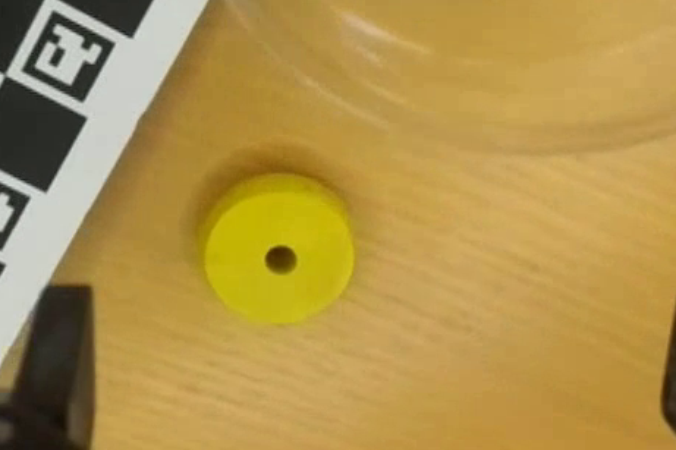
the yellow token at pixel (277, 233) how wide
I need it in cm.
3 cm

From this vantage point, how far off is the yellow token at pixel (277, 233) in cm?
25 cm

